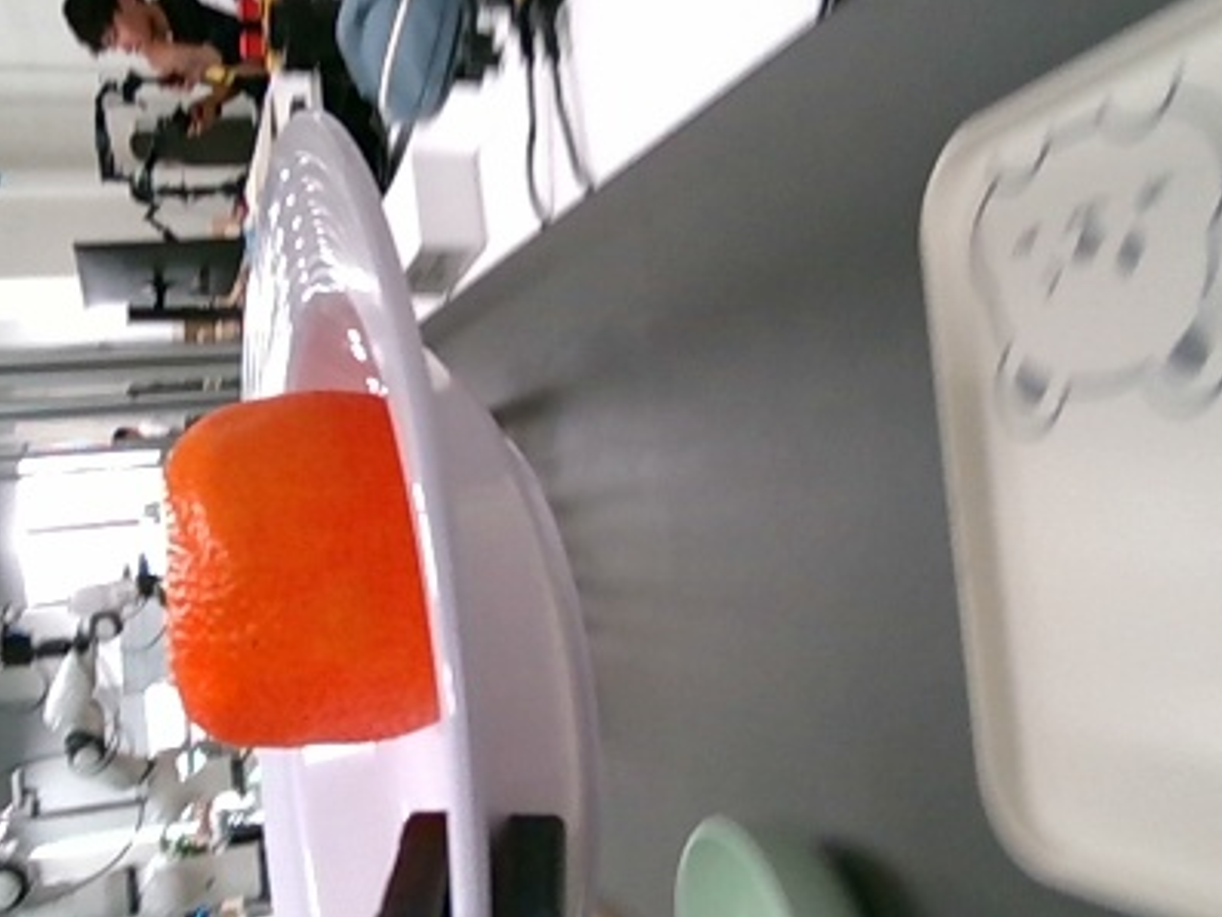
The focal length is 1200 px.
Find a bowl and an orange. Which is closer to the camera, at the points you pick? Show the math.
Bowl: at (731, 890), depth ~ 59.7 cm
Orange: at (300, 644), depth ~ 18.9 cm
Comparison: 18.9 < 59.7
Closer to the camera: orange
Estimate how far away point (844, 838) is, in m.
0.568
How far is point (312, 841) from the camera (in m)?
0.299
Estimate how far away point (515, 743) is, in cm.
15.0
